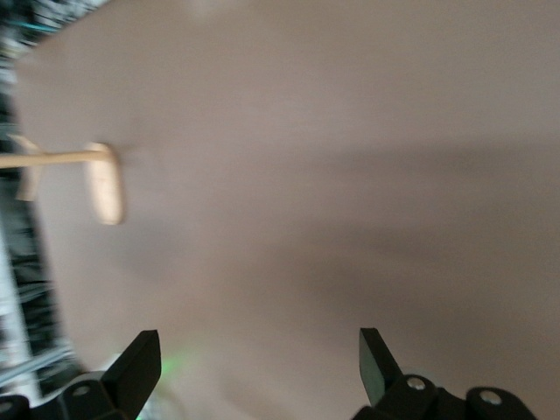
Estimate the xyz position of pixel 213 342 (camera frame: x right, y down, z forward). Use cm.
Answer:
(-14.9, 28.4, 72.9)

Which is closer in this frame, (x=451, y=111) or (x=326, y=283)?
(x=451, y=111)

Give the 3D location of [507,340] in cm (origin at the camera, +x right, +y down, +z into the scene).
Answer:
(23.6, 13.5, 35.0)

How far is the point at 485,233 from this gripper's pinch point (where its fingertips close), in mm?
287

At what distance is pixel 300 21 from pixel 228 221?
13.41 inches

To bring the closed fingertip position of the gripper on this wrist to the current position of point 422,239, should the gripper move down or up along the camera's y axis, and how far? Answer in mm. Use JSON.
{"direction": "up", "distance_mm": 28}

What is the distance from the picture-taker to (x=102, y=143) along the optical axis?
34.52 inches

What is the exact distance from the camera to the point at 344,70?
0.411 metres

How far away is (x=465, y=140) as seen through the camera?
340 millimetres

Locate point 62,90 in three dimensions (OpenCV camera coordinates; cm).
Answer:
(-65.5, -36.0, 99.9)

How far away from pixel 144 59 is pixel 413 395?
763 mm

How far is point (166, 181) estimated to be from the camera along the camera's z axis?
28.42 inches

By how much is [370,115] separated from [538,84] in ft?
0.526

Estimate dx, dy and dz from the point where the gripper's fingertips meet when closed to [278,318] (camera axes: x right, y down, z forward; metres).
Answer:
(0.005, 0.122, 0.411)

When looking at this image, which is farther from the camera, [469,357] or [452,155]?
[469,357]

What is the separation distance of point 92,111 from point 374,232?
83.0 centimetres

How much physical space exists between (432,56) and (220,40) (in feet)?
1.105

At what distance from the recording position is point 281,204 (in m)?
0.521

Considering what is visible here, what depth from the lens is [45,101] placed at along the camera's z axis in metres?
1.107

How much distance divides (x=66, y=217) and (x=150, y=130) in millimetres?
707

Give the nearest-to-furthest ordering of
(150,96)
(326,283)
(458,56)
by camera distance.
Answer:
(458,56) → (326,283) → (150,96)

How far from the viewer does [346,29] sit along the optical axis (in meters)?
0.399

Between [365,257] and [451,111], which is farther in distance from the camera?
[365,257]

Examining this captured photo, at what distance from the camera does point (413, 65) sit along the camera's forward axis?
0.359 m

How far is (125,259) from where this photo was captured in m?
0.939

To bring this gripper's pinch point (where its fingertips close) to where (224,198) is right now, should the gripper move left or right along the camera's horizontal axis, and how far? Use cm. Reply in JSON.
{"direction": "left", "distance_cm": 9.3}

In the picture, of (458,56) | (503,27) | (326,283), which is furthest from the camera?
(326,283)
